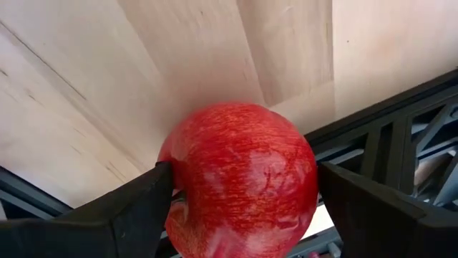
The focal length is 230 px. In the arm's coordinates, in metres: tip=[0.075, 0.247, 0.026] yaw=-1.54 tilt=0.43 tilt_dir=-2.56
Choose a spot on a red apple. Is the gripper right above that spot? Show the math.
Red apple: at (240, 178)
Going straight down, the gripper lands at: (249, 170)
Error right in the image ≈ -0.010 m
Error up in the image ≈ 0.015 m (measured in the arm's xy plane; from this camera angle, the point appears below the landing spot)
Image right, in the arm's axes = (cos(yaw), sin(yaw)) = (cos(-1.54), sin(-1.54)) = (0.031, -1.000)
Image up, in the arm's axes = (-sin(yaw), cos(yaw)) = (1.000, 0.031)
Move = error right · image right + error up · image up = -0.010 · (0.031, -1.000) + 0.015 · (1.000, 0.031) = (0.015, 0.010) m
Target = tip + move = (0.075, 0.247) + (0.015, 0.010) = (0.090, 0.257) m
Length of the move = √(0.015² + 0.010²) = 0.018 m
Lined up (within 0.02 m)? 0.018 < 0.02, so yes
